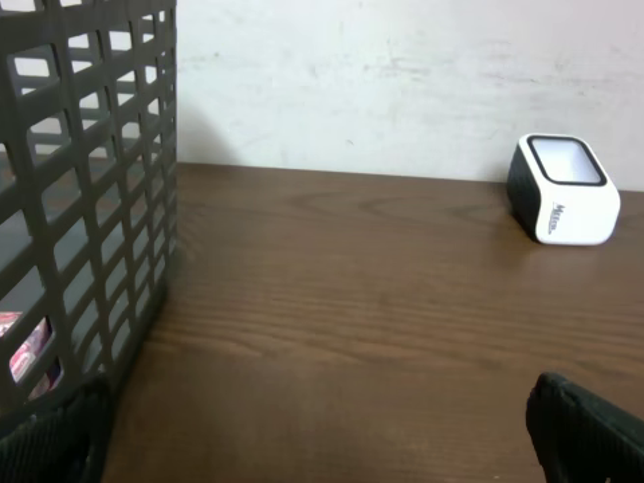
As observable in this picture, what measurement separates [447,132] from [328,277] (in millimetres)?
305

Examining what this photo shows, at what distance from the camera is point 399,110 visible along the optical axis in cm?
57.9

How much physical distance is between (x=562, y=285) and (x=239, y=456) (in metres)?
0.337

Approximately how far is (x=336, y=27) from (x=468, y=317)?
378mm

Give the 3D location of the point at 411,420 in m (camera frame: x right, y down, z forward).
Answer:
(0.058, 0.116, 0.283)

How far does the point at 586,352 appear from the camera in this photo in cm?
34.4

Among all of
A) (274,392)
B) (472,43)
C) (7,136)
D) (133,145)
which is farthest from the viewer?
(472,43)

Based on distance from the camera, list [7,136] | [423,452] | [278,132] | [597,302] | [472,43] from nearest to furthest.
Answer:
[7,136]
[423,452]
[597,302]
[472,43]
[278,132]

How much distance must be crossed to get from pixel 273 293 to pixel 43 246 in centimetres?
23.9

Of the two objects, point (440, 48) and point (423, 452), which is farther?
point (440, 48)

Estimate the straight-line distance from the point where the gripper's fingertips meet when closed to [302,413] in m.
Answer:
0.204

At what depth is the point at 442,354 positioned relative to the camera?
0.334 metres

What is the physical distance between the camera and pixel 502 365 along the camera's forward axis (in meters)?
0.328

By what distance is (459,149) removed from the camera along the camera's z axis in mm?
604

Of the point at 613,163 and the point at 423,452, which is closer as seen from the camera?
the point at 423,452

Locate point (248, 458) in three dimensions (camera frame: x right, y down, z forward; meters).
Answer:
(-0.043, 0.128, 0.255)

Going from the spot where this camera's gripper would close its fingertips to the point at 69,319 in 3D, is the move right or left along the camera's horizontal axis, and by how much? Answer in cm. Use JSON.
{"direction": "left", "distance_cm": 10.9}

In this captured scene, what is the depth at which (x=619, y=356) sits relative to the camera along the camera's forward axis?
0.342m

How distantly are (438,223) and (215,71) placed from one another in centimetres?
34.2

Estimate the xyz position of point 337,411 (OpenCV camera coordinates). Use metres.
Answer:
(0.010, 0.112, 0.286)

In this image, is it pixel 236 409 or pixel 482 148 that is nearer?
pixel 236 409

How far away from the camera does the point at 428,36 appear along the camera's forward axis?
1.745 feet

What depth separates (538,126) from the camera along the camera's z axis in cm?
58.3

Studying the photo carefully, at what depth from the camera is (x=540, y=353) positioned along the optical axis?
0.340 m

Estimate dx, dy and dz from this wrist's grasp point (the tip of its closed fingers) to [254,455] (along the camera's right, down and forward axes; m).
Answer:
(-0.039, 0.093, 0.162)

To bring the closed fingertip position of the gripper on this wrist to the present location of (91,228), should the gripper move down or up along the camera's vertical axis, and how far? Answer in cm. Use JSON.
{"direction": "up", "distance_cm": 4.0}
